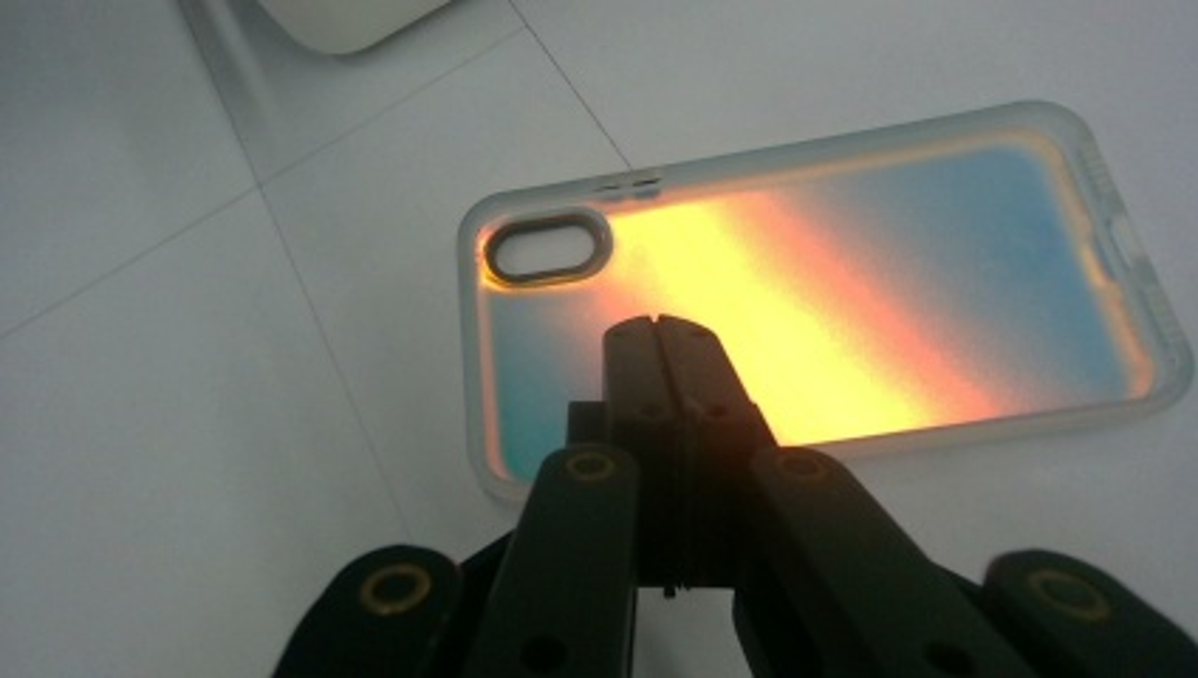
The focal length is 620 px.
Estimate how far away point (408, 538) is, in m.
0.143
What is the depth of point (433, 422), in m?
0.150
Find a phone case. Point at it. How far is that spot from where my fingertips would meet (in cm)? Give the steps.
Where the fingertips would meet: pixel (646, 385), depth ≈ 11.2 cm
Phone case: pixel (908, 266), depth ≈ 14.2 cm
Forward = object depth - fingertip depth = 14.2 - 11.2 = 3.0 cm
Right of the fingertips ≈ 6.3 cm
Down from the fingertips ≈ -2.5 cm
Distance = √(forward² + right² + down²) = √(3.0² + 6.3² + (-2.5)²) = 7.4 cm
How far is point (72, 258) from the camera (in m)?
0.183
